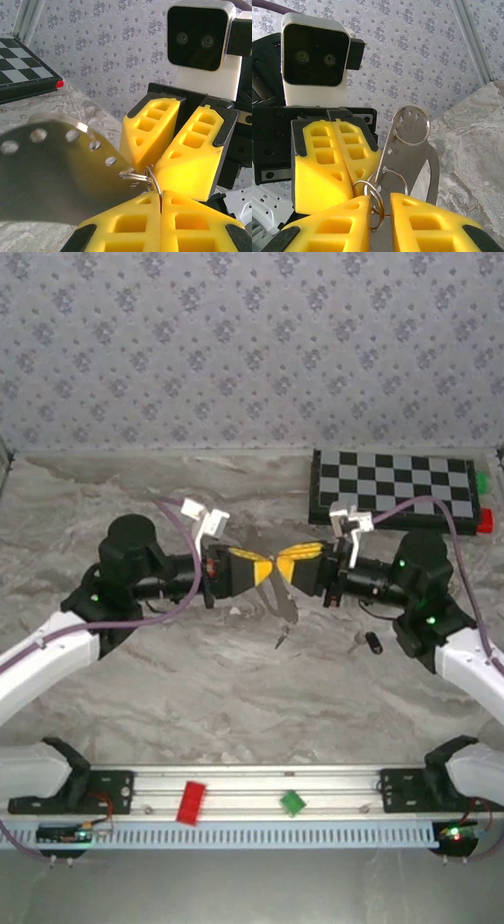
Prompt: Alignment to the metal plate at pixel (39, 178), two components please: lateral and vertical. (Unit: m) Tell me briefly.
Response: 0.048 metres left and 0.018 metres up, then it's aligned.

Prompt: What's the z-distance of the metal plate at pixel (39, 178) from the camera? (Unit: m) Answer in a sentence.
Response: That's 0.081 metres.

